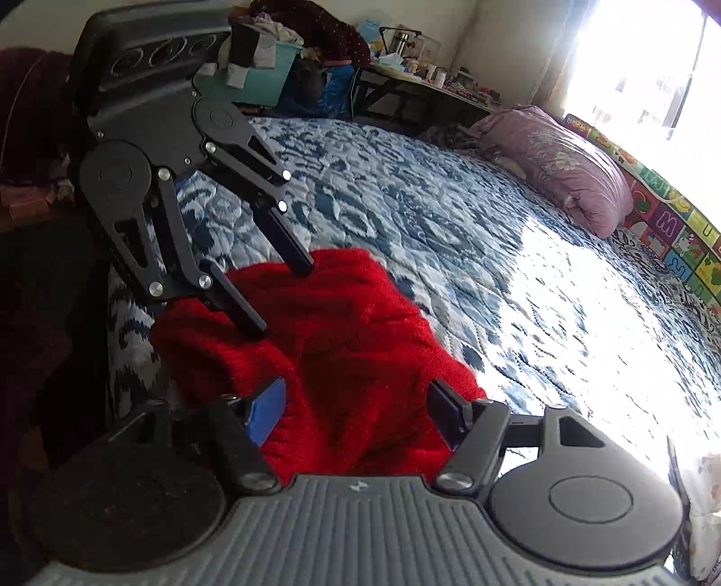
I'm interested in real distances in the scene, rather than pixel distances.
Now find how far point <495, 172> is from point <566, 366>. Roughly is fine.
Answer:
Around 94 cm
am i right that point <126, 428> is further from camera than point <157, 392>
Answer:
Nope
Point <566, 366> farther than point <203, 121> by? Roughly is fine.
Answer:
Around 21 cm
